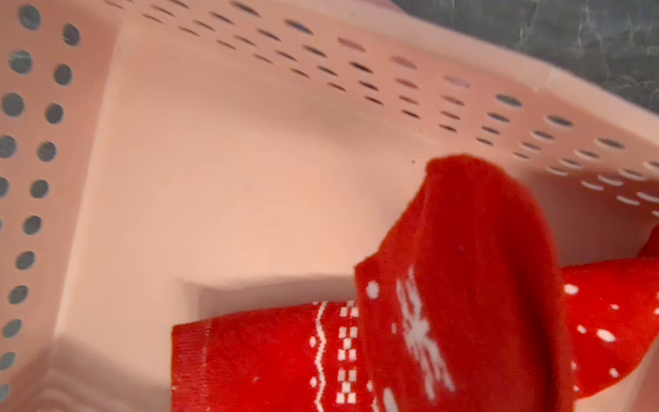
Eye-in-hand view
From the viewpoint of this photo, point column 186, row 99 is 8.1 inches away.
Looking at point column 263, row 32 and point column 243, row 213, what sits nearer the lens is point column 263, row 32.
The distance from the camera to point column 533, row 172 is 6.4 inches.
